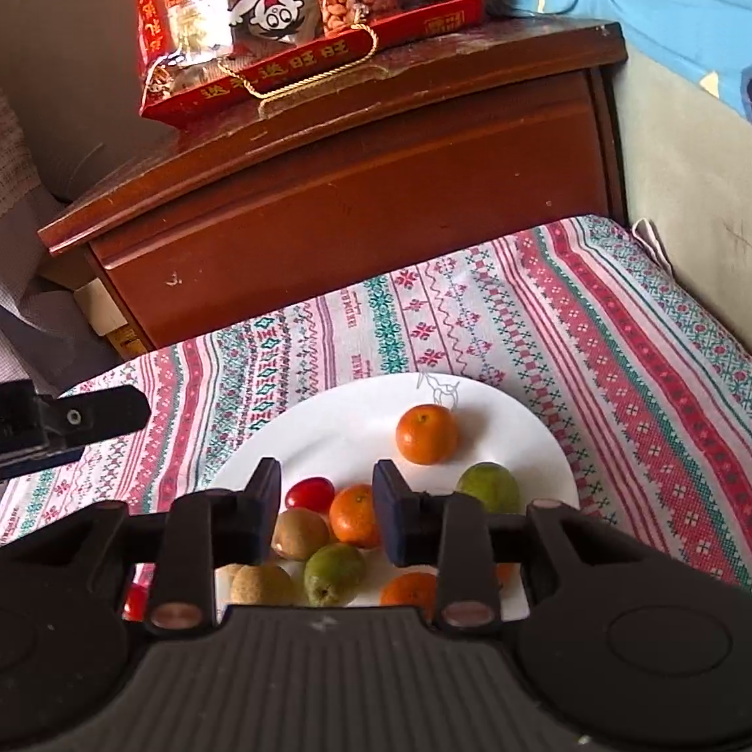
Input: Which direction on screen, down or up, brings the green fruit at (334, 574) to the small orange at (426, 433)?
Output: up
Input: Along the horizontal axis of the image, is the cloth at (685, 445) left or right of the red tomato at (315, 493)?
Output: right
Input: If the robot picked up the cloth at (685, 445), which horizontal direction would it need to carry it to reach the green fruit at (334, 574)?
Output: left
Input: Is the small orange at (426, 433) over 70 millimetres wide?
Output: No.
